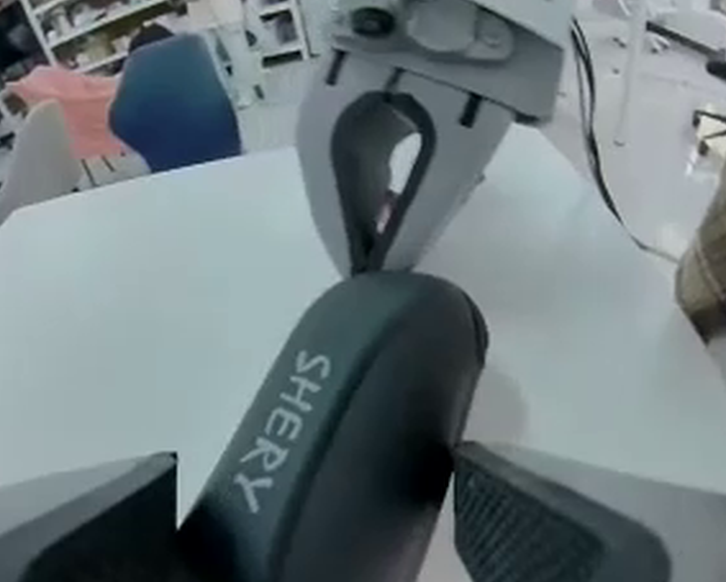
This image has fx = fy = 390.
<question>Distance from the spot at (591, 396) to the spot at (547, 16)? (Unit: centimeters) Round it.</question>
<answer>approx. 17 centimeters</answer>
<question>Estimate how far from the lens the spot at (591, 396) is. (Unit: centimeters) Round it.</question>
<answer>approx. 18 centimeters</answer>
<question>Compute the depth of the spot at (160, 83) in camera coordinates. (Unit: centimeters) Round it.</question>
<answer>approx. 96 centimeters</answer>
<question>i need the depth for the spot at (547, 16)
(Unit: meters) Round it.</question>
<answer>approx. 0.10 meters</answer>
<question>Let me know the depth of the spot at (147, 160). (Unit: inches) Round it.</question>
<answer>approx. 46 inches</answer>
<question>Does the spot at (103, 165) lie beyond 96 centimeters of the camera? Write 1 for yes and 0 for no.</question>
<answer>1</answer>
